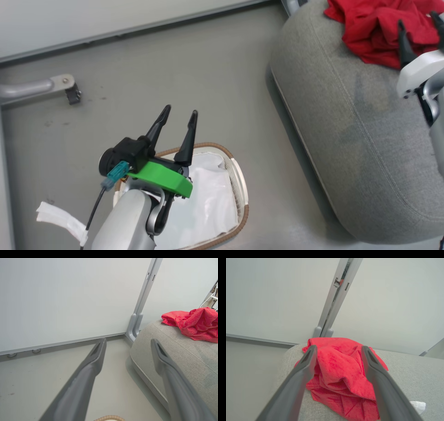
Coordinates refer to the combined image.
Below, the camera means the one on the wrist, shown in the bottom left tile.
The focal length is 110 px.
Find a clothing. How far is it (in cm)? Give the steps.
Pixel: (197, 324)
Endpoints: (192, 339), (205, 307)
Apparent size = √((205 - 192)² + (339 - 307)²) = 35 px
True size ≈ 12.4 cm
Depth = focal length · true size / apparent size = 110 · 12.4 / 35 = 39.0 cm
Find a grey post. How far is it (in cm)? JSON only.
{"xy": [141, 307], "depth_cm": 77.4}
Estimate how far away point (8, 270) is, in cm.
31.8
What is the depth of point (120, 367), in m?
0.66
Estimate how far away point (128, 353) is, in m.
0.77
